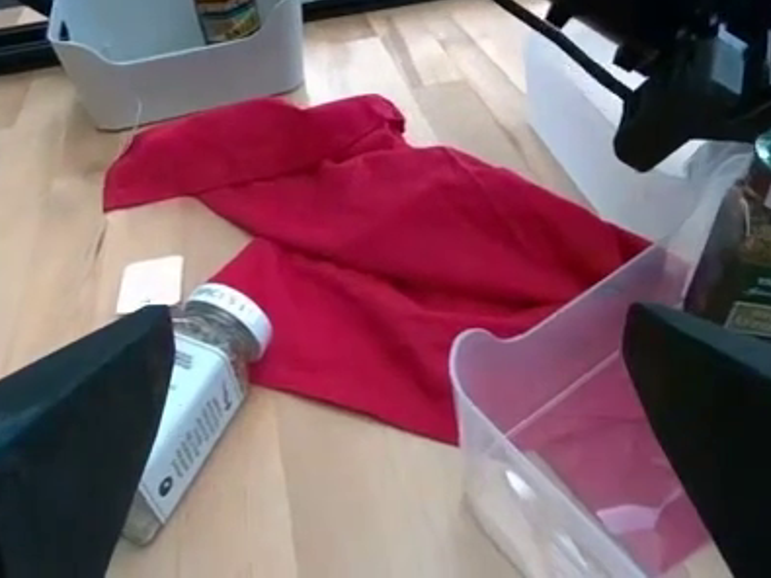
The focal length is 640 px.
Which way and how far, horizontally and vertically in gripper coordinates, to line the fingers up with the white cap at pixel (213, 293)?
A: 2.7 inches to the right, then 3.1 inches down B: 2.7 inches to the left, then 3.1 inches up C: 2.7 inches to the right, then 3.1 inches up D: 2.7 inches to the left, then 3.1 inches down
D
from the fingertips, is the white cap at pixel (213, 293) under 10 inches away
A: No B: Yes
B
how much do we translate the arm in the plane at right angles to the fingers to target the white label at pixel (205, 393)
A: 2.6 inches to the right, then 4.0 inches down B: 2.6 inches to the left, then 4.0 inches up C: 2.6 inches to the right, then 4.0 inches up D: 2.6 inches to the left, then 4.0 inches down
D
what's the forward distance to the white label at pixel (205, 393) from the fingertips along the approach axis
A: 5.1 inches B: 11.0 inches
A
